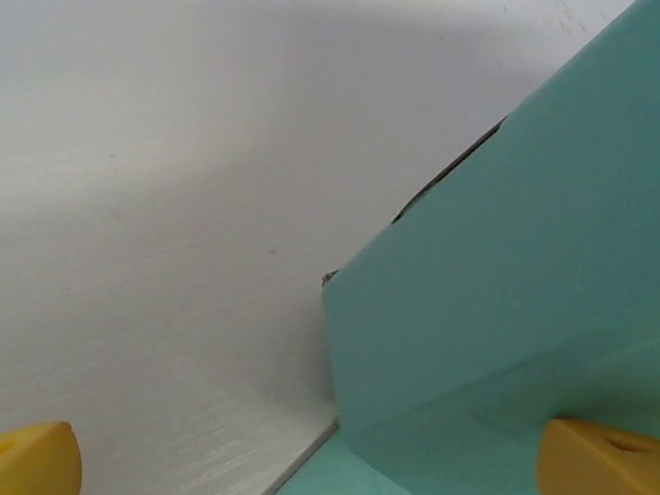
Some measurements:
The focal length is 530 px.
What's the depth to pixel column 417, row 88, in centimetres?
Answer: Its depth is about 22.0 cm.
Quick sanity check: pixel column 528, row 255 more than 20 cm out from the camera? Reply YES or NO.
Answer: NO
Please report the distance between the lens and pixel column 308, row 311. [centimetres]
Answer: About 15.7 cm from the camera.
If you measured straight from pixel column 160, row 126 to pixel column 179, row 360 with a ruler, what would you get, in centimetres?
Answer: Somewhere around 6.6 cm.
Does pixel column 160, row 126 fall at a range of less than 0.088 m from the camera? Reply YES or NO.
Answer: NO
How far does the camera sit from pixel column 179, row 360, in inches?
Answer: Approximately 5.2 in.
